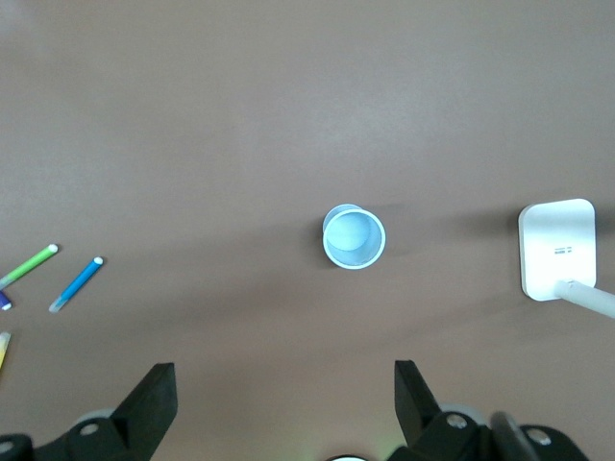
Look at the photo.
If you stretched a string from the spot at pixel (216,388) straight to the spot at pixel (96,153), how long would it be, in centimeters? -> 47 cm
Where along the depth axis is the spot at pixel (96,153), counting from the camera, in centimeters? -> 62 cm
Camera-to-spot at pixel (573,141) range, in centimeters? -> 61 cm
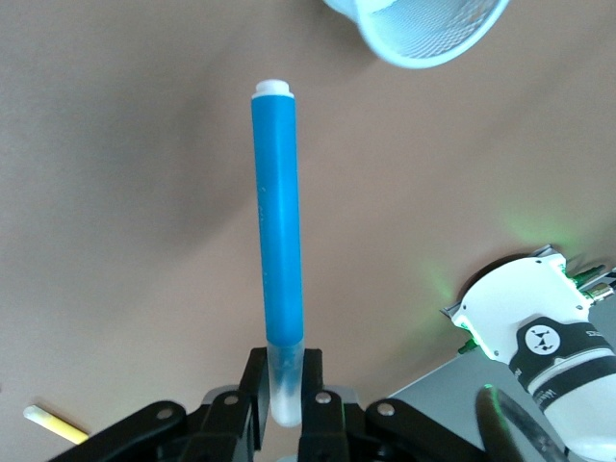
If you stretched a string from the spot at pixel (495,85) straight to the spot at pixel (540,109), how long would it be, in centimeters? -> 7 cm
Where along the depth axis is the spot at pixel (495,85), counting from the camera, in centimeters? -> 34 cm
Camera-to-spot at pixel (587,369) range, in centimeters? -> 43 cm
